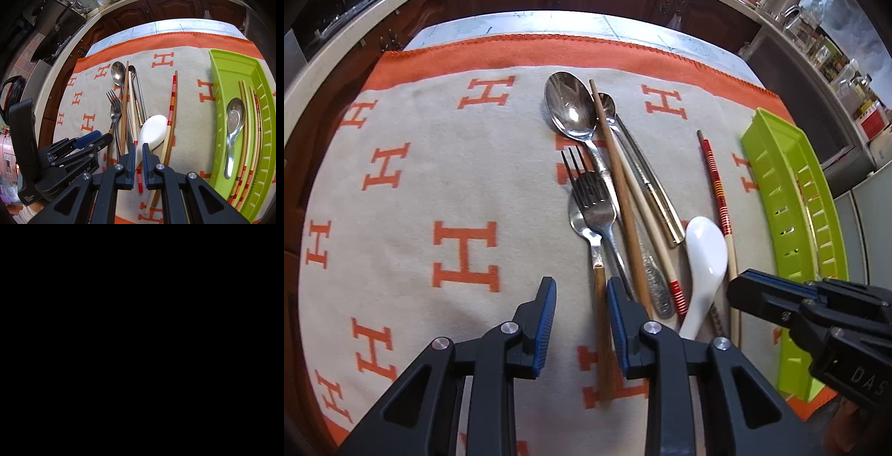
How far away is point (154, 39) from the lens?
0.214m

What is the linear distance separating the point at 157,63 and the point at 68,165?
0.223 m

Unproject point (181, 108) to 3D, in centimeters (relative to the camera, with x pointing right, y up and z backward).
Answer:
(6.6, 1.5, -15.0)

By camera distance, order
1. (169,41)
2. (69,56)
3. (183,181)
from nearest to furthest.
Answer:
(183,181)
(169,41)
(69,56)

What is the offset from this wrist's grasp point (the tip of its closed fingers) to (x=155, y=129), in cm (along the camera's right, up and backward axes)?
(2.3, 2.1, -1.5)

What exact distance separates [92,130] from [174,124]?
0.544 feet

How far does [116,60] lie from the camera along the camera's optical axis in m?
0.247

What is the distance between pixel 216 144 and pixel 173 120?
2.87 inches

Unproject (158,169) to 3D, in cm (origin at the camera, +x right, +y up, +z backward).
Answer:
(1.6, -4.0, -7.6)

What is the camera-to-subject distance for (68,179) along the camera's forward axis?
68 millimetres

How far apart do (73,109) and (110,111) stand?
0.501 ft

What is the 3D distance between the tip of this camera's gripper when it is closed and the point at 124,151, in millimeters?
49

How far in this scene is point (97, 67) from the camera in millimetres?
276

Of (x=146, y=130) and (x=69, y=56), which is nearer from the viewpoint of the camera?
(x=146, y=130)

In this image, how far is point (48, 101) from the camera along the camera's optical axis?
1.012 feet

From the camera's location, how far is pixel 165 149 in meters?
0.135

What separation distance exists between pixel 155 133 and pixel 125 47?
0.844 ft

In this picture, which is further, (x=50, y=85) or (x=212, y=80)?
(x=50, y=85)

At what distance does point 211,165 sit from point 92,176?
0.146 meters

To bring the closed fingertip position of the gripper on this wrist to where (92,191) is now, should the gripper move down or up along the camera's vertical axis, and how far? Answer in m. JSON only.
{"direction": "down", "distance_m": 0.019}

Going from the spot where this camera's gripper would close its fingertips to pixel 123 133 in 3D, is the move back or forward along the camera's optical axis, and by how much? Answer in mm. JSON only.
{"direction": "forward", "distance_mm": 42}

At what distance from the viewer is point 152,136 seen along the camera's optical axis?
0.460 feet

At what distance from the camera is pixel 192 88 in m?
0.150

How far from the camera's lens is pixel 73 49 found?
0.367 meters

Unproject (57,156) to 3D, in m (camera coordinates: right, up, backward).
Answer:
(-0.123, -0.057, -0.118)

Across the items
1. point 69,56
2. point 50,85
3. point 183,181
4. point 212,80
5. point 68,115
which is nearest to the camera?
point 183,181

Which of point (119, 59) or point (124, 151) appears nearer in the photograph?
point (124, 151)
